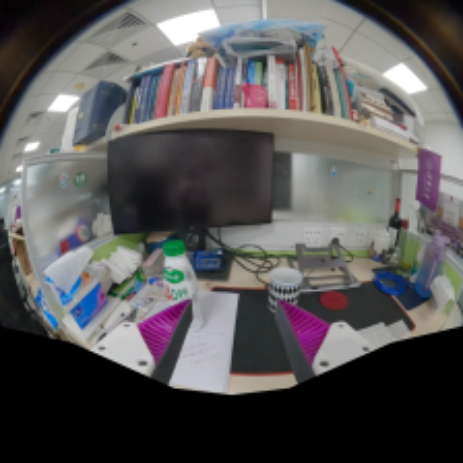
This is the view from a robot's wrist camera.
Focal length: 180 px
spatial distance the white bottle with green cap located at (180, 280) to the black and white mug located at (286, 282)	249 mm
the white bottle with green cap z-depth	296 mm
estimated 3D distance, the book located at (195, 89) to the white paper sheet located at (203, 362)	709 mm
